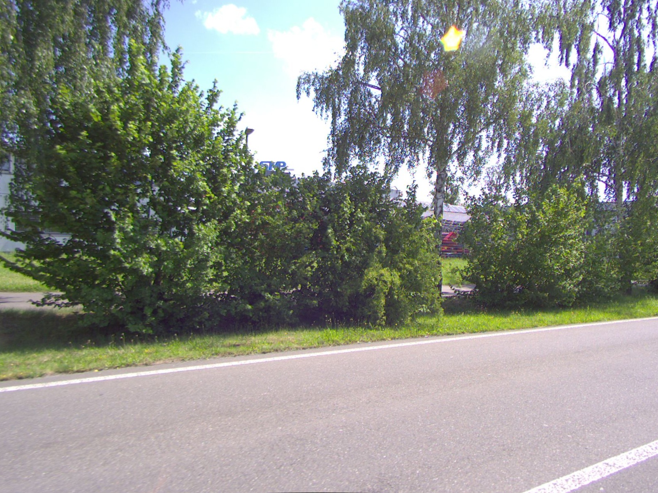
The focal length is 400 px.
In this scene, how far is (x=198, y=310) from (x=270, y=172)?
302 cm

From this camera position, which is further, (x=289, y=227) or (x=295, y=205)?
(x=295, y=205)

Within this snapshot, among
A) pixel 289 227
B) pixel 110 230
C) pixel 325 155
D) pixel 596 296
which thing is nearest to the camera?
pixel 110 230

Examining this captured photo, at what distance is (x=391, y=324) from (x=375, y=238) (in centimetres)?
223

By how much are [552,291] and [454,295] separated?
2.71m

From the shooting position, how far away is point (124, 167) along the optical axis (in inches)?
252

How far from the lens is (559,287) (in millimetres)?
10713

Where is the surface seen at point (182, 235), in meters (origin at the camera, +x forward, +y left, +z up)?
(7.13, 2.59, 0.20)

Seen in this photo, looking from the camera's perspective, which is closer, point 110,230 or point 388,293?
point 110,230

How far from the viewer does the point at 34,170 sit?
6172 mm

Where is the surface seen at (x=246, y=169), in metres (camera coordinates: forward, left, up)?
(8.44, 1.72, 1.55)

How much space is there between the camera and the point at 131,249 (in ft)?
20.8

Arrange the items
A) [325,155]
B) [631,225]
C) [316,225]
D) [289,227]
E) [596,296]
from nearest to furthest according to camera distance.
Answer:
[289,227], [316,225], [325,155], [596,296], [631,225]

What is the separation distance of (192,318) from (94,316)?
5.06 feet

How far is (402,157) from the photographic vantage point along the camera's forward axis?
37.4ft

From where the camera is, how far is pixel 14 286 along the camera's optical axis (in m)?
10.5

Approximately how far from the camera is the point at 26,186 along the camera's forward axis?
19.1ft

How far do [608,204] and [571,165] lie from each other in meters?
2.08

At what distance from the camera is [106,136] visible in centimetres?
682

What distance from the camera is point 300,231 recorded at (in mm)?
7737

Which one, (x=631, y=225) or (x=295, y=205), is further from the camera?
(x=631, y=225)

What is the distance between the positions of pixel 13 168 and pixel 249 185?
13.3 ft

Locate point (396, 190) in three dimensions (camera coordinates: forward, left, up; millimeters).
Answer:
(9514, -1577, 1260)
